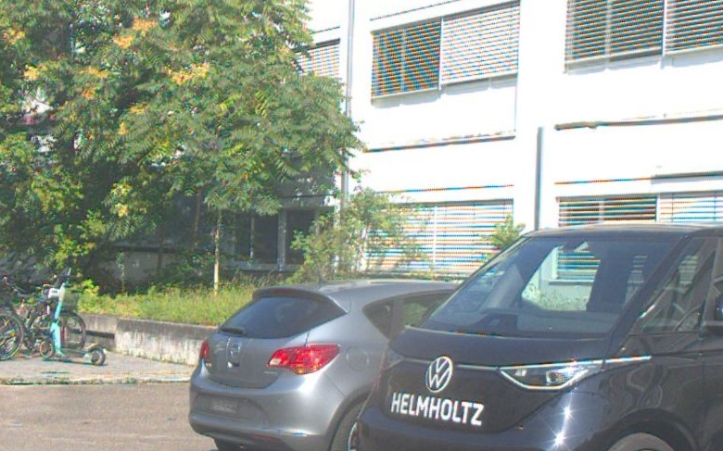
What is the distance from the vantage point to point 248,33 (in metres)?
26.9

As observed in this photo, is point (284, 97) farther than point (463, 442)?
Yes

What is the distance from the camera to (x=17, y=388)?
60.1 ft

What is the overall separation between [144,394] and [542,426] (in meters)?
10.6

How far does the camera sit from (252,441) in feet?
35.7

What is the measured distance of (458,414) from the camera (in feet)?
27.3

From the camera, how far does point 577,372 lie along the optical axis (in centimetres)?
821

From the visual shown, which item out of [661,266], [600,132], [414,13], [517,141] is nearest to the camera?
[661,266]

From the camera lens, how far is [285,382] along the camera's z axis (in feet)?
35.1

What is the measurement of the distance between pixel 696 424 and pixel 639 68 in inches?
577

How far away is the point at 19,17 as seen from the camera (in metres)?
25.5

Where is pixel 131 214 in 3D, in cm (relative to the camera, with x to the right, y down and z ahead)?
(-402, -19, 2596)

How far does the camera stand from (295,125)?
24.9 metres

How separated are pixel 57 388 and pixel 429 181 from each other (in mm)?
9953

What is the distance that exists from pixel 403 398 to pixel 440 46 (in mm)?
18037

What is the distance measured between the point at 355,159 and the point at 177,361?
24.7ft

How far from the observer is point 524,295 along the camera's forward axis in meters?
9.40

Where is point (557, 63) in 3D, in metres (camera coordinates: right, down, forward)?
(3.04, -2.41, 23.93)

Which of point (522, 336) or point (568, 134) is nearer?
point (522, 336)

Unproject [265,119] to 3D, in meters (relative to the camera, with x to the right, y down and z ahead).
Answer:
(-1.58, -1.65, 24.60)

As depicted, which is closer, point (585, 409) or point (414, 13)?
point (585, 409)

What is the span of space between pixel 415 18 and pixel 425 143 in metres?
2.20

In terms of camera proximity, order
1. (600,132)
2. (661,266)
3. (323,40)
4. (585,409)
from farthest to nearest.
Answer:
(323,40) → (600,132) → (661,266) → (585,409)
